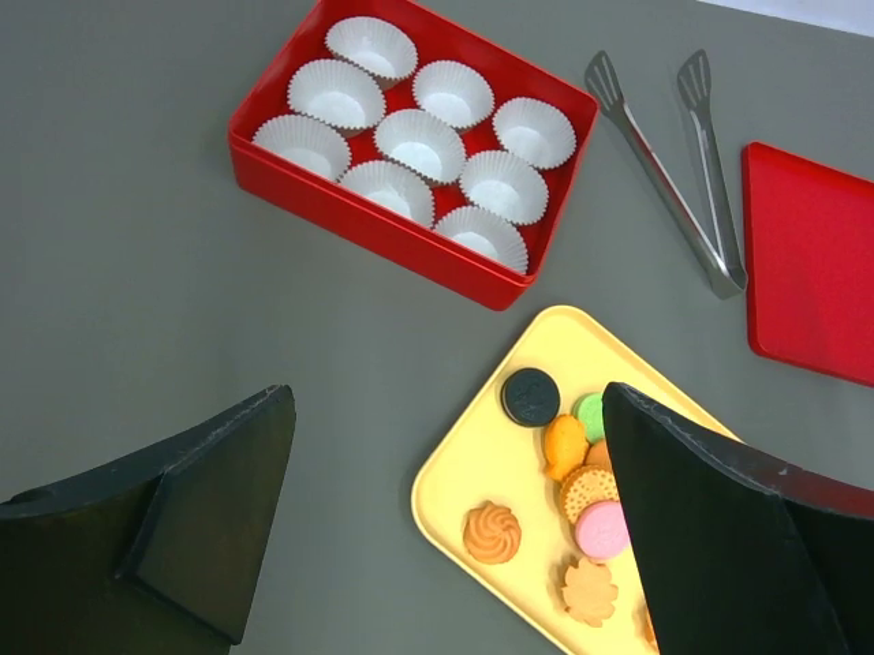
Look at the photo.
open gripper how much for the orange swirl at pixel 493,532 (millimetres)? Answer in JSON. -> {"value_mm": 39}
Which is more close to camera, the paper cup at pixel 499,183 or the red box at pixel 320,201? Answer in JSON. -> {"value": "red box"}
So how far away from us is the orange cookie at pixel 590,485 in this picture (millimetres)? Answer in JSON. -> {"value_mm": 386}
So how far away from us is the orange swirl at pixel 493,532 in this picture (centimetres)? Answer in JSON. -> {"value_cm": 37.0}
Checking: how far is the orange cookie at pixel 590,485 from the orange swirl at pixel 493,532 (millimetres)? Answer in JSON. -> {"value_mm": 79}
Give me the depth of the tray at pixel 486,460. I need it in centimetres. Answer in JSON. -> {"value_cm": 39.7}
